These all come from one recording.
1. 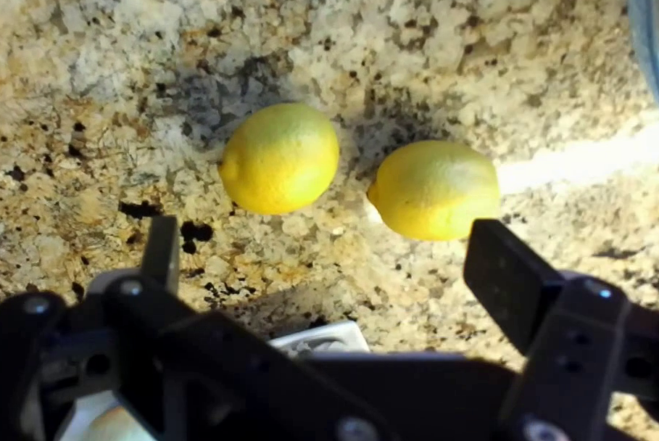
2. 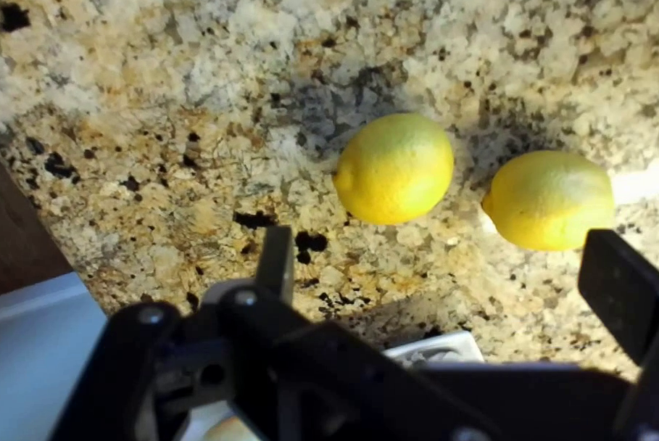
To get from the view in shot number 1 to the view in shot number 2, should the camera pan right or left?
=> Left.
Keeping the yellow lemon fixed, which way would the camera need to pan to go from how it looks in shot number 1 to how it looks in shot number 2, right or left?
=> Left.
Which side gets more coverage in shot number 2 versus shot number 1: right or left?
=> Left.
